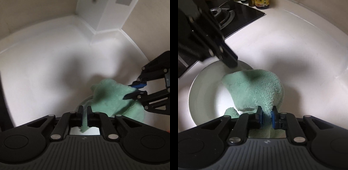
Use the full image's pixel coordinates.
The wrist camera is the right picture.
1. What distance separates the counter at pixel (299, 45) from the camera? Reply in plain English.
Somewhere near 34.5 centimeters.
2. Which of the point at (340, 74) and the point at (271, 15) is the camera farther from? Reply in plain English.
The point at (271, 15), it's more distant.
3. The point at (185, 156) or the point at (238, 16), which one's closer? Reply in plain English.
The point at (185, 156) is the nearer one.
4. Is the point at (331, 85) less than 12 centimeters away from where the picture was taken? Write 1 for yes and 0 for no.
0
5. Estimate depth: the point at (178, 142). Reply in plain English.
4.5 centimeters from the camera.
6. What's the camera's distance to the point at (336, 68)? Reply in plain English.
Roughly 30.6 centimeters from the viewpoint.
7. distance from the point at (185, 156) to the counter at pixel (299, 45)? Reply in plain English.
My estimate is 38.5 centimeters.
